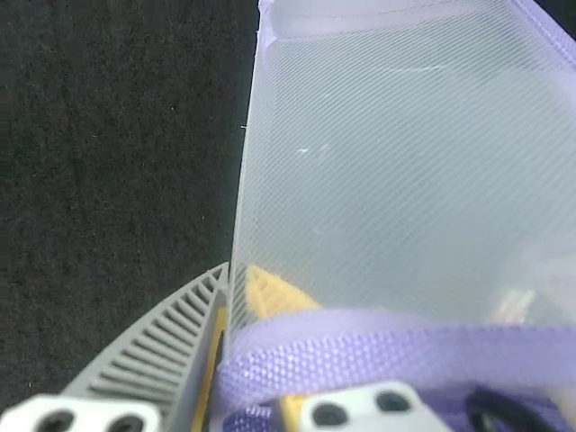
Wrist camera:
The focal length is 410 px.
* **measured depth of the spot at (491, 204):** 20.2 centimetres
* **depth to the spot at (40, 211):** 25.2 centimetres
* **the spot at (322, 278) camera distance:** 19.5 centimetres
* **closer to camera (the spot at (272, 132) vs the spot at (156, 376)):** The spot at (156, 376)
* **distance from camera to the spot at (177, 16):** 23.0 centimetres
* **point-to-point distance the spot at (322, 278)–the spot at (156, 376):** 12.0 centimetres
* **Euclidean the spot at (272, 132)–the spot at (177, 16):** 8.5 centimetres
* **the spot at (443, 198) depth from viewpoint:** 20.6 centimetres
